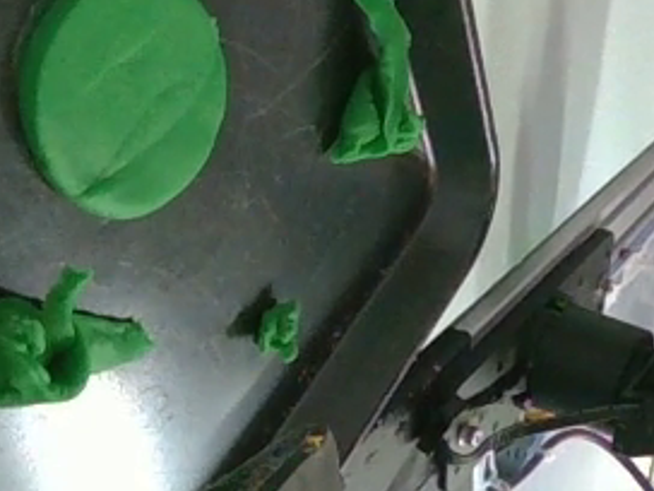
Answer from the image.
**Question:** i need the depth for the point at (241, 484)
**Answer:** roughly 4.7 in

**Question:** Can you tell how far the point at (304, 292) is from the camera?
**Answer:** roughly 15.1 in

**Question:** distance camera the point at (530, 200)
**Answer:** roughly 21.0 in

**Question:** For the log: distance between the point at (340, 400) and the point at (530, 200)?
**Answer:** roughly 7.4 in

